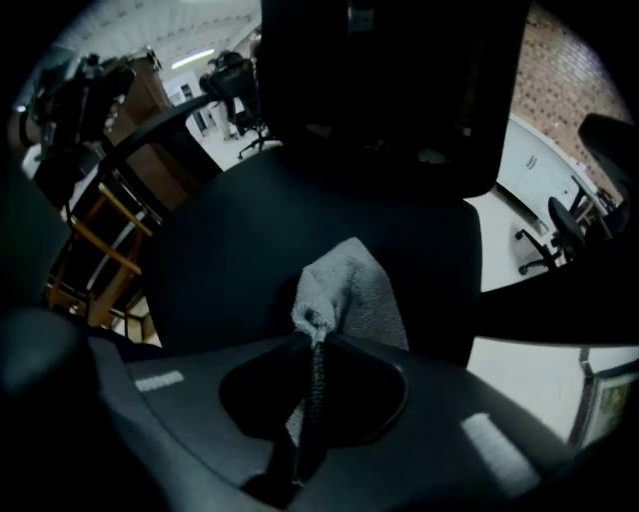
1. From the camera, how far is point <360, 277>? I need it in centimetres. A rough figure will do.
13 cm
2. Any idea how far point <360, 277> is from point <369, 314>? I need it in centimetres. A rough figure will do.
3 cm
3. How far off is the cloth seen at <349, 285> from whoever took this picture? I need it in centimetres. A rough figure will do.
13 cm
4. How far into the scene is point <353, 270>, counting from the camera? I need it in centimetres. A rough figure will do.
13 cm
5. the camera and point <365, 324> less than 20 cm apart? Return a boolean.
true
